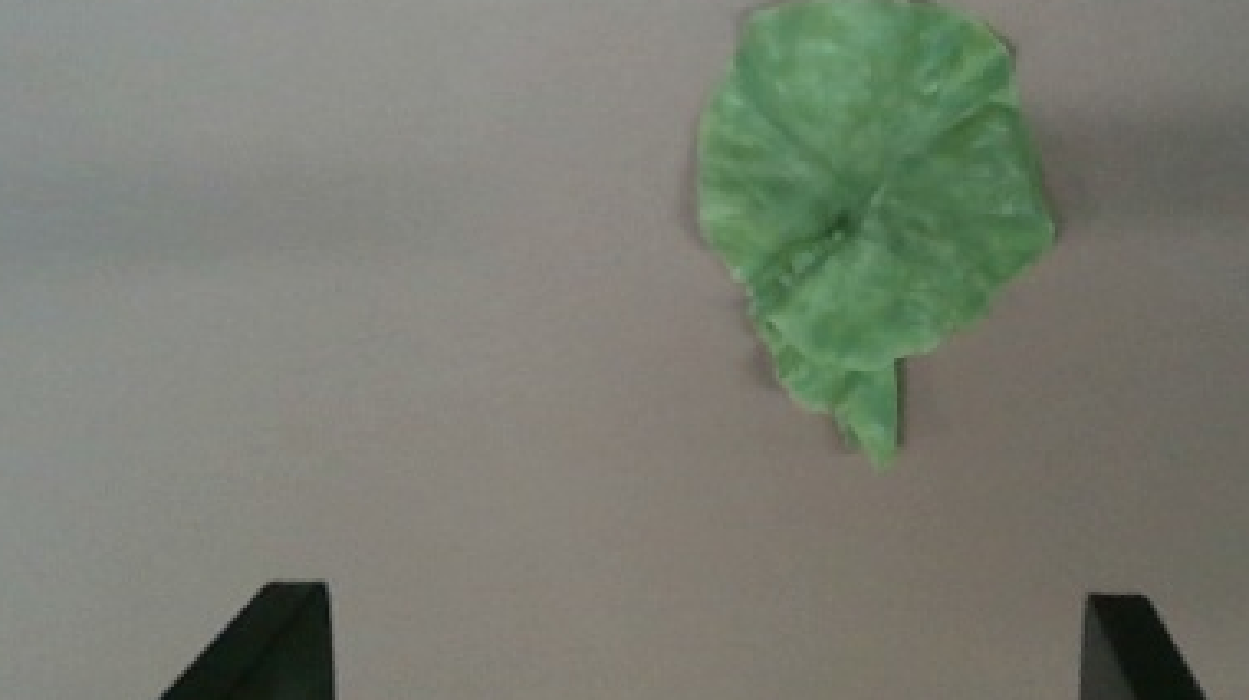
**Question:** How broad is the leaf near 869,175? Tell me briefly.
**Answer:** The leaf near 869,175: about 10.4 cm.

